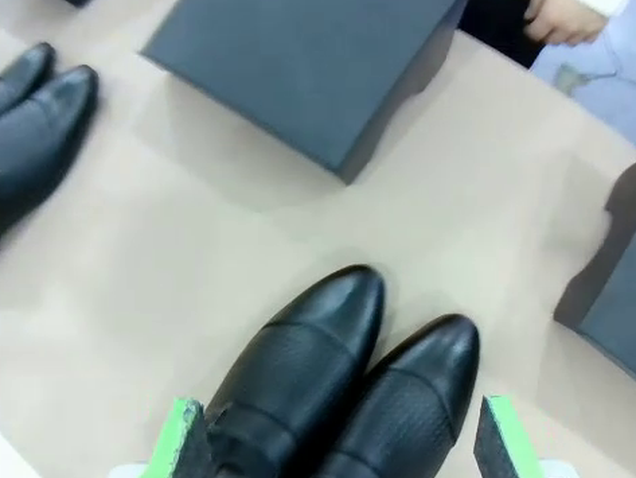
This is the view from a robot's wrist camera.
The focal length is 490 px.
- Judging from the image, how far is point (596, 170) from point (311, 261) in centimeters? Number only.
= 28.0
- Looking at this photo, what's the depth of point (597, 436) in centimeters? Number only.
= 33.7
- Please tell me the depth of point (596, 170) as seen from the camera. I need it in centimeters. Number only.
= 40.4
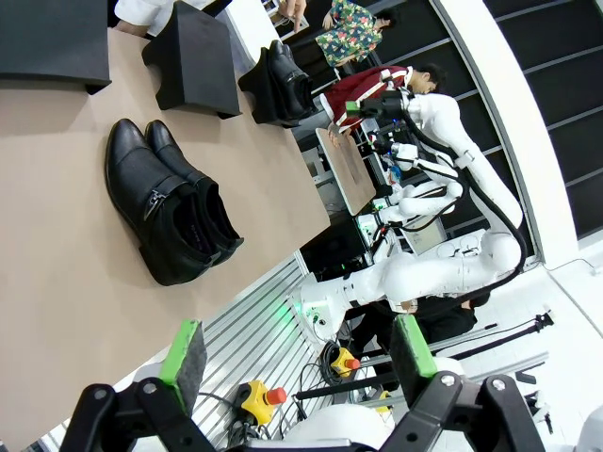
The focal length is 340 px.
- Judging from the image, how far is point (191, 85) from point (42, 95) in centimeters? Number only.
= 30.3
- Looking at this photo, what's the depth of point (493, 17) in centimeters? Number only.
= 336.7
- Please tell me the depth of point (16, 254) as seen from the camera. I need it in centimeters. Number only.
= 28.6
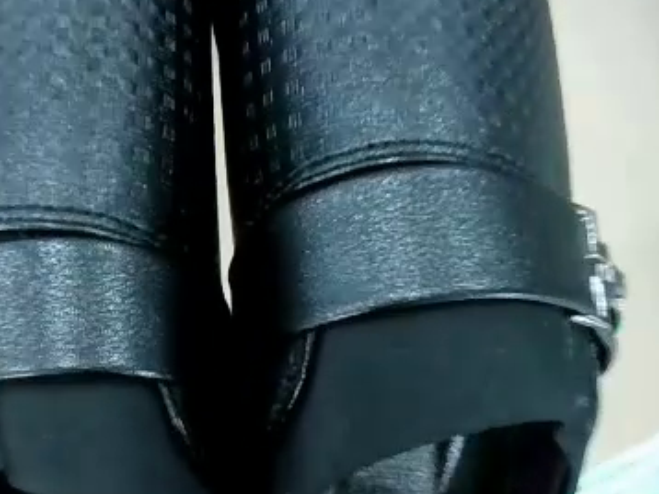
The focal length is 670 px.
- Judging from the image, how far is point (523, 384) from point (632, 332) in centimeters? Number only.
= 41.6
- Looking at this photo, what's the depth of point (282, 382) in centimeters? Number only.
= 10.4
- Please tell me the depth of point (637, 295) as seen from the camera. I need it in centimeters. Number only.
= 46.2
